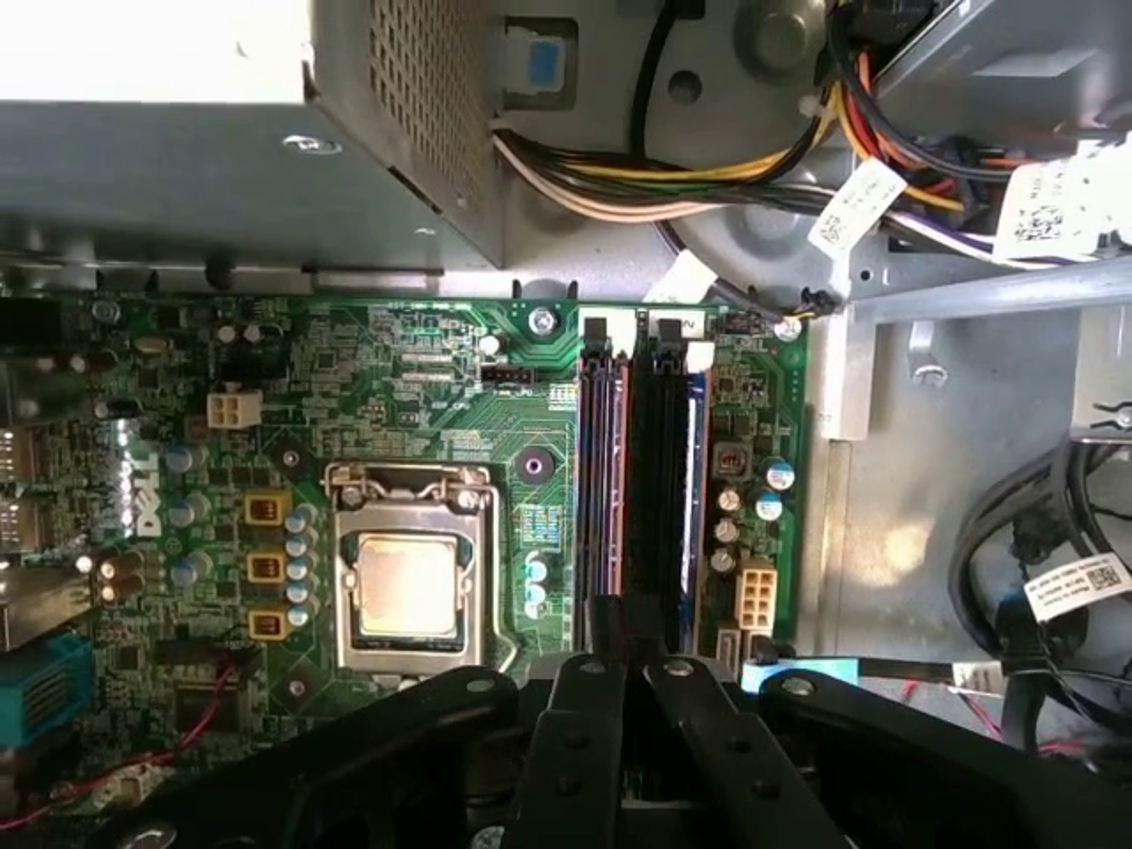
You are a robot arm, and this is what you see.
Question: open gripper how much for the processor socket at (407, 573)?
(A) 0.008 m (B) 0.016 m (C) 0.031 m
Answer: (C) 0.031 m

